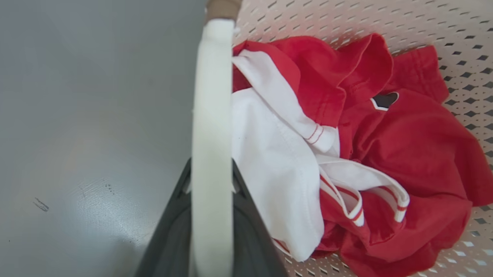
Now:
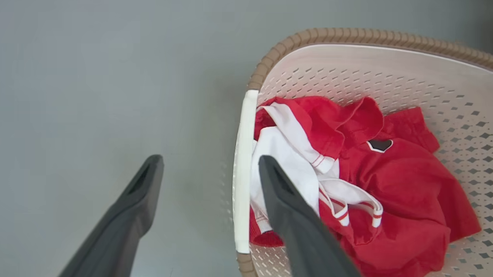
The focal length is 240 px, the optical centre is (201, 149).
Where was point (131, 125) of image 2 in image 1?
[27, 37]
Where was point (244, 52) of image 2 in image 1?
out of view
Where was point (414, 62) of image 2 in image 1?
out of view
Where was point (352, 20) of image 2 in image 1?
out of view
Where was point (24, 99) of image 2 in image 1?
out of view
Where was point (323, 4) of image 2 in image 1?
out of view
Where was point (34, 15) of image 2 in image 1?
out of view
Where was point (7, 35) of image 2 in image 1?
out of view
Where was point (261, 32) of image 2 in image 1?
out of view
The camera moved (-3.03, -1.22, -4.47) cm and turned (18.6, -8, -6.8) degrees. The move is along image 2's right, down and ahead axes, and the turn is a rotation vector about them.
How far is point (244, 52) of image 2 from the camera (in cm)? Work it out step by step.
In image 1: out of view, so can't triangulate
Estimated depth ≈ 32.5 cm
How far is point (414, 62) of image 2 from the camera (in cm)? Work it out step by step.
In image 1: out of view, so can't triangulate
Estimated depth ≈ 21.4 cm
